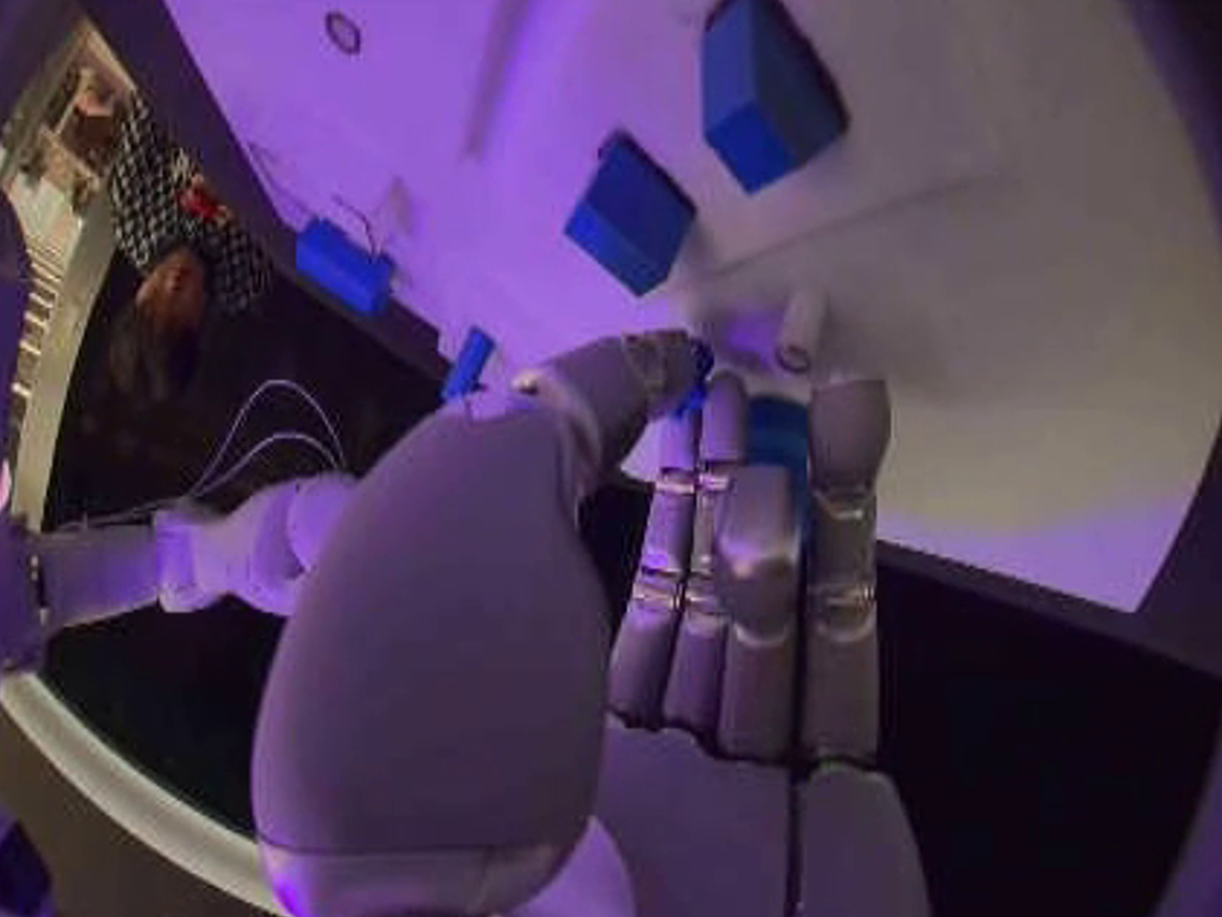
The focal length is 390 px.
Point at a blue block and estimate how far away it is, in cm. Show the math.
Pixel: (631, 219)
Opposite edges: (593, 182), (675, 255)
Size in pixels = √((675 - 593)² + (255 - 182)²) = 110 px
Actual size ≈ 2.1 cm
Depth = focal length · actual size / size in pixels = 390 · 2.1 / 110 = 7.4 cm
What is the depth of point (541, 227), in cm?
11.5
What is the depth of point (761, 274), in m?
0.085
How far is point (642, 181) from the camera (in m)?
0.072
